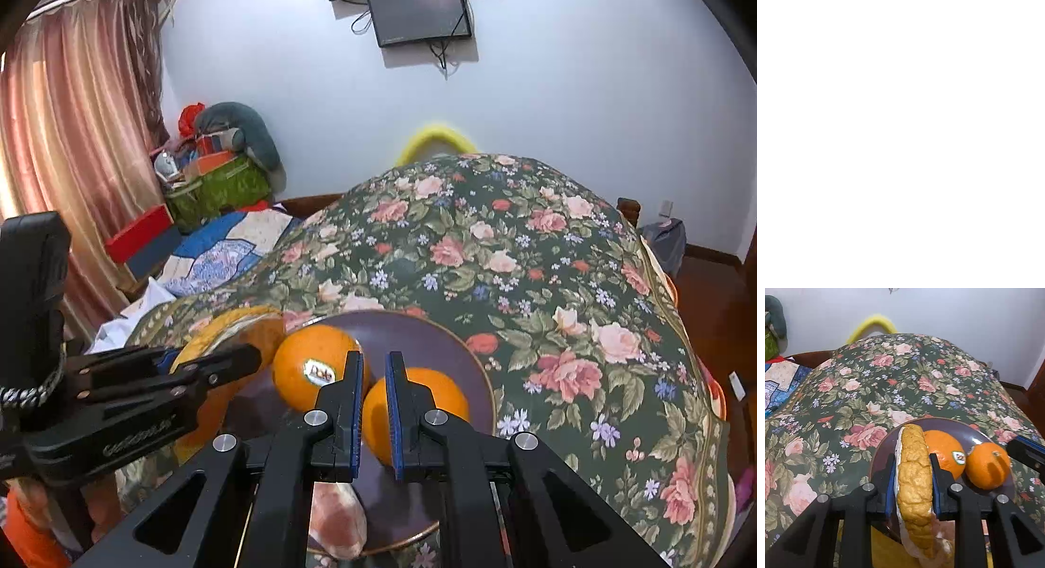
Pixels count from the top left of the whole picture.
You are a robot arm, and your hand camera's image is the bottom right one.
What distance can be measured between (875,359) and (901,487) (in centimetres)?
40.0

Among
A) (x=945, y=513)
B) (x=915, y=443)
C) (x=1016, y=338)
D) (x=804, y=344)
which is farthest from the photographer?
(x=1016, y=338)

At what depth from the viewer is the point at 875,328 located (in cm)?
105.6

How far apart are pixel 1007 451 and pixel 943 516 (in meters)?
0.096

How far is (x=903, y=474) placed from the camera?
0.087m

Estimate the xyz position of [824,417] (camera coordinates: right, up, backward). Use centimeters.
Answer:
(-12.4, 1.5, -21.3)

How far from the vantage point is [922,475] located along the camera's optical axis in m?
0.086

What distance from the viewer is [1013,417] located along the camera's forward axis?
0.322 meters

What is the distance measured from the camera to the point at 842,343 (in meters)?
1.119

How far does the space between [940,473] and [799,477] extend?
0.154m

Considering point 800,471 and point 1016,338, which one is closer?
point 800,471

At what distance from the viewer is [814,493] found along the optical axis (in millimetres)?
135

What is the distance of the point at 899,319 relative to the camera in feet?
3.412

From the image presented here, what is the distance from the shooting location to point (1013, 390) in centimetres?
172.4

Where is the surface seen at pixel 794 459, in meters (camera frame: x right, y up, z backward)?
(-0.135, -0.040, -0.149)

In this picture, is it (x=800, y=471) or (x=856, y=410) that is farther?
(x=856, y=410)

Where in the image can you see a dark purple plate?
(963, 431)

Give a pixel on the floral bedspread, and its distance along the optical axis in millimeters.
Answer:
(876, 383), 304 millimeters

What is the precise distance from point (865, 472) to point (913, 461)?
0.330 ft
